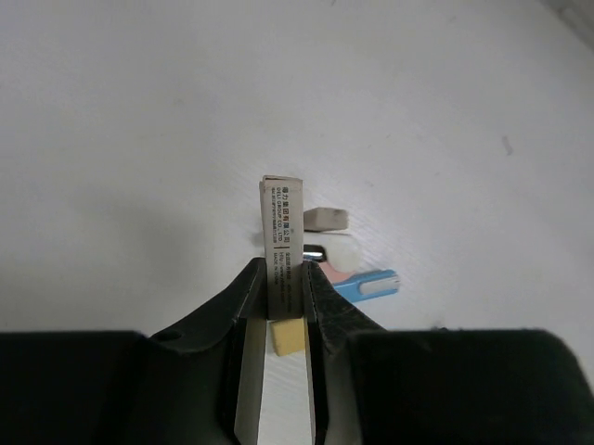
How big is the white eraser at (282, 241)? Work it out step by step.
True span ≈ 5.5 cm
Opposite edges: (280, 177), (286, 319)
Apparent span = √((286 − 280)² + (319 − 177)²) = 142 px
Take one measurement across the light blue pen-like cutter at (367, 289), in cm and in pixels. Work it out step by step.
True span ≈ 1.9 cm
Opposite edges: (364, 274), (370, 299)
Apparent span = √((370 − 364)² + (299 − 274)²) = 26 px
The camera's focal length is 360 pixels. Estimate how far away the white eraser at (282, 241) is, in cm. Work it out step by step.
Distance from the camera = focal length × true span ÷ apparent span = 360 × 5.5 ÷ 142 = 13.9 cm
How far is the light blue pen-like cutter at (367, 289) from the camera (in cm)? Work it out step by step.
Distance from the camera = focal length × true span ÷ apparent span = 360 × 1.9 ÷ 26 = 26.3 cm
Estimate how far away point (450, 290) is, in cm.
30.2
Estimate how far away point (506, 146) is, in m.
0.334
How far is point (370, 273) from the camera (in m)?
0.272
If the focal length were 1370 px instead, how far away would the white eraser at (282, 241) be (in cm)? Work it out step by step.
Distance from the camera = focal length × true span ÷ apparent span = 1370 × 5.5 ÷ 142 = 53.1 cm
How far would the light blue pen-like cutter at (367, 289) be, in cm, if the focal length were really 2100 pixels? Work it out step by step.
Distance from the camera = focal length × true span ÷ apparent span = 2100 × 1.9 ÷ 26 = 153.5 cm
